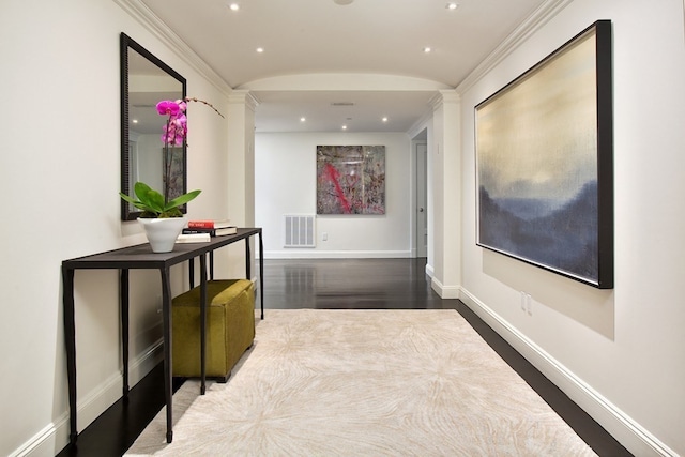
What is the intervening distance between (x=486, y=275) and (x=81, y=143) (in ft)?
10.5

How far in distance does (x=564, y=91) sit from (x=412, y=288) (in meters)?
3.44

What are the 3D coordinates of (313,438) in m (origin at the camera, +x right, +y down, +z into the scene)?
(-0.13, 0.93, 1.89)

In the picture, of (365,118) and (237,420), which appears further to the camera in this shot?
(365,118)

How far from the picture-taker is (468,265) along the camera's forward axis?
4391 millimetres

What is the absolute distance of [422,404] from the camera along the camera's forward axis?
2217mm

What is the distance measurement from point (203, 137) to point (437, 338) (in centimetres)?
263

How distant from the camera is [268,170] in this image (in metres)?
8.02

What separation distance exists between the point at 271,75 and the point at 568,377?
12.0 feet

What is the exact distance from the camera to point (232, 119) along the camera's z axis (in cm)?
456

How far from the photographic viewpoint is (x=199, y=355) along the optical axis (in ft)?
8.09

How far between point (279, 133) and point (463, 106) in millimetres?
4308

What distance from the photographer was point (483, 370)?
266cm

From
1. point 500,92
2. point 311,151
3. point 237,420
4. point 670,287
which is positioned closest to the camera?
point 670,287

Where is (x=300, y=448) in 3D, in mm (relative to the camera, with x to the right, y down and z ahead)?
(-180, 938, 1810)

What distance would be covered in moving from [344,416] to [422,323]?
1773 millimetres

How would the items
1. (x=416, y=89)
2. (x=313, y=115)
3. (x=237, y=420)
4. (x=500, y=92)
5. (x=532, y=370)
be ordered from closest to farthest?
1. (x=237, y=420)
2. (x=532, y=370)
3. (x=500, y=92)
4. (x=416, y=89)
5. (x=313, y=115)

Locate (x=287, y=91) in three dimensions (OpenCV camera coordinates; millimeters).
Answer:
(-579, -1438, 4465)

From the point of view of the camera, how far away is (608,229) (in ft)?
6.40

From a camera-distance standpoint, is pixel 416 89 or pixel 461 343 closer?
pixel 461 343

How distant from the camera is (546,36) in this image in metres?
2.62

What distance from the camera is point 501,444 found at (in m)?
1.83

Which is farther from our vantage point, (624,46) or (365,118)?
(365,118)
